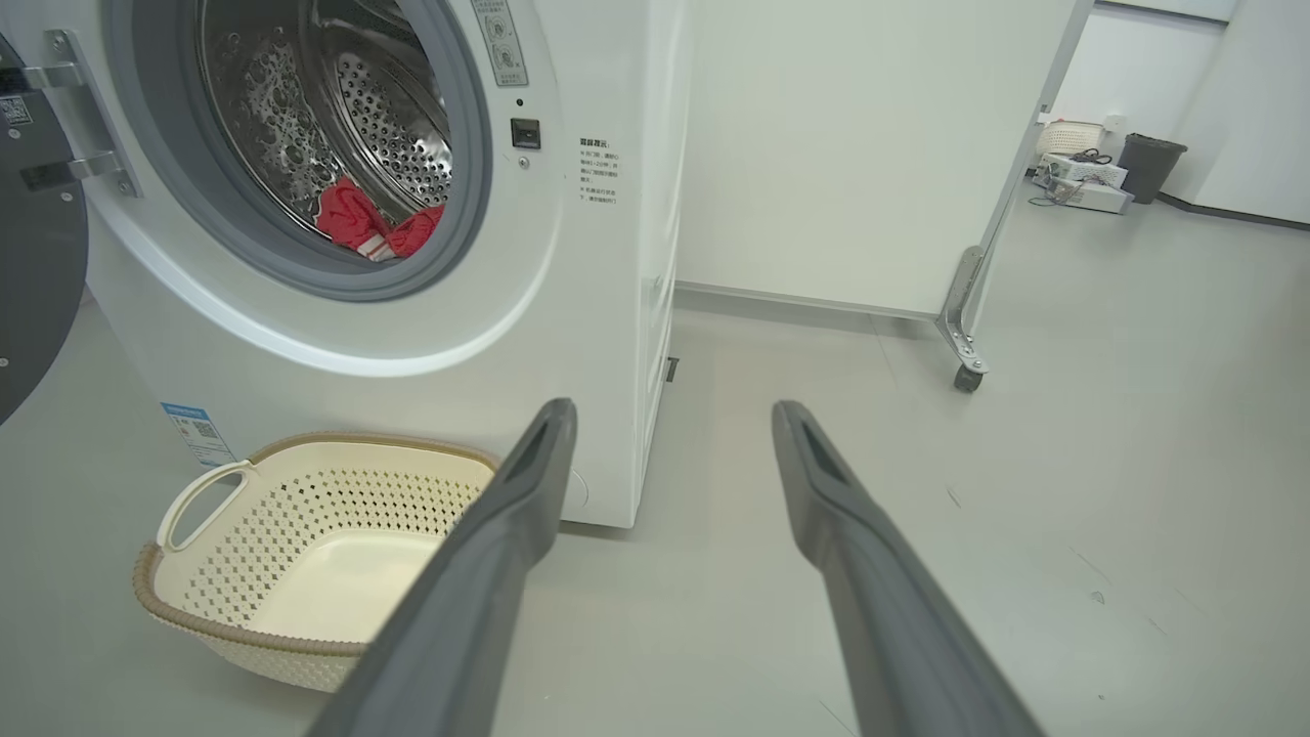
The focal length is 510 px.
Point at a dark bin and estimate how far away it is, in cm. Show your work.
Location: (1148, 157)
Opposite edges: (1118, 163), (1167, 175)
Apparent size = √((1167 − 1118)² + (175 − 163)²) = 50 px
True size ≈ 21.3 cm
Distance from the camera = focal length × true size / apparent size = 510 × 21.3 / 50 = 217.3 cm
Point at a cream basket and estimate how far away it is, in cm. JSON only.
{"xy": [284, 581], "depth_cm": 50.7}
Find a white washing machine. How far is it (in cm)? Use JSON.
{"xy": [493, 109], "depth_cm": 35.2}
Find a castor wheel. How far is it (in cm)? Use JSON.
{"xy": [966, 380], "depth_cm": 89.7}
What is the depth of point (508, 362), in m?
0.455
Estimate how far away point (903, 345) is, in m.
1.022
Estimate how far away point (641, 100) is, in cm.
32.5
